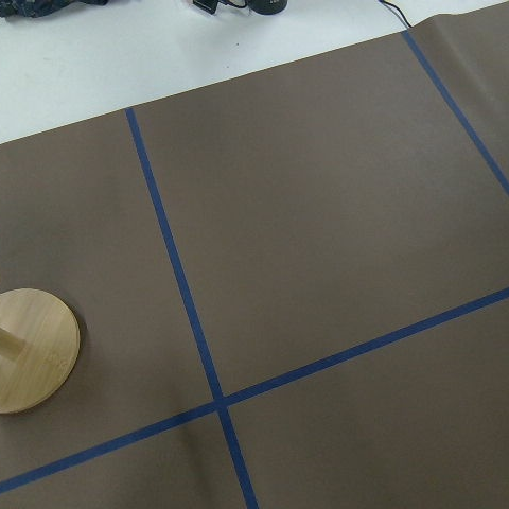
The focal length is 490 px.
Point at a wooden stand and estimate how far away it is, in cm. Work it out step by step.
Location: (15, 349)
Edge pixels: (14, 291), (14, 411)
Span in the image = 411 - 291 = 120 px
True span ≈ 12.5 cm
Depth = focal length * true span / span in the image = 490 * 12.5 / 120 = 51.0 cm
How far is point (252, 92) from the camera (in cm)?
65.7
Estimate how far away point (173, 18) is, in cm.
83.2
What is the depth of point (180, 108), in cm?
64.5
